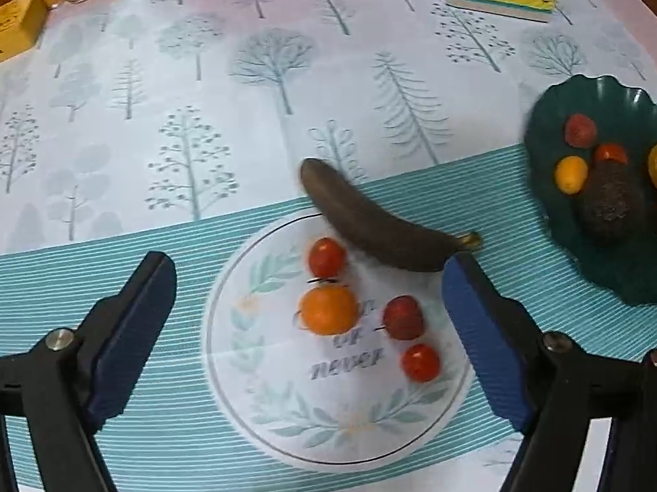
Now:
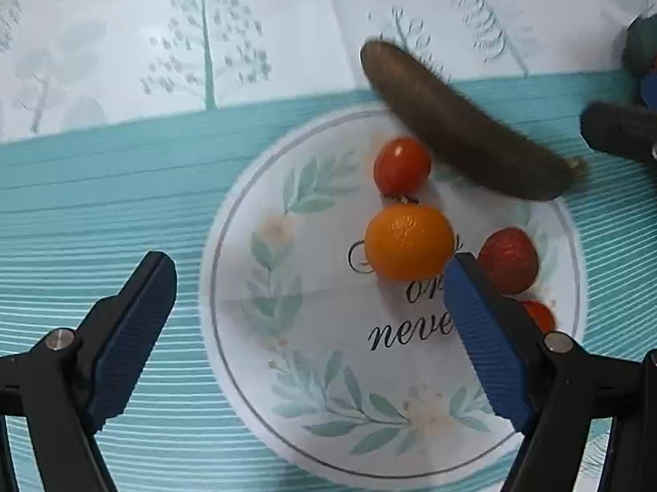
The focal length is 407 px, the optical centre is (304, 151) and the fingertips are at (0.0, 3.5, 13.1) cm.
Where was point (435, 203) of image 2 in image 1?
[349, 281]
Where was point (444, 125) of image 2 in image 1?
[356, 227]
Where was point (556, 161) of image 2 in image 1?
[449, 240]
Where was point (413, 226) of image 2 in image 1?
[333, 298]
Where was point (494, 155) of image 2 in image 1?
[396, 243]
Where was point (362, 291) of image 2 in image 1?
[303, 341]
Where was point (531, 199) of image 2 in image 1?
[429, 271]
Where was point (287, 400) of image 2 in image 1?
[260, 413]
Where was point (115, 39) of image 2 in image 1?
[120, 163]
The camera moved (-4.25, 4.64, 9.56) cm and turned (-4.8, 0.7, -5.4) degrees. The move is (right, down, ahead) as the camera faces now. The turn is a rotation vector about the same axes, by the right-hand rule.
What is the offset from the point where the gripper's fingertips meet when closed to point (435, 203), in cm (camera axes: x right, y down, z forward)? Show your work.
Match in image 1: (349, 281)
Lens distortion: small
Without the rotation = (349, 281) rotated by (4.8, -0.7, 5.4) degrees = (332, 248)
Disparity in x = 332 - 435 = -103 px
Pixels from centre = 332 - 304 = 28 px
Depth = (focal length * move right - pixels from centre * move ahead) / disparity = (407 * (-4.25) - 28 * 9.56) / (-103) = (-1729.75 - 267.68) / (-103) = -1997.43 / (-103) = 19.4 cm
Right of the camera: about 6.5 cm
Down from the camera: about 2.6 cm
Offset = (right, down, depth) - fingertips = (6.5, 2.6, 19.4) - (0.0, 3.5, 13.1) = (6.5, -0.9, 6.3) cm
Between the fingers? no
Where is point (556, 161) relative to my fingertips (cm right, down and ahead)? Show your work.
Match in image 1: (449, 240)
Lens distortion: too large to triangulate
Depth by eye: about 18.4 cm
Right of the camera: about 13.2 cm
Down from the camera: about 0.5 cm
Offset = (right, down, depth) - fingertips = (13.2, 0.5, 18.4) - (0.0, 3.5, 13.1) = (13.2, -3.0, 5.3) cm
Between the fingers? no
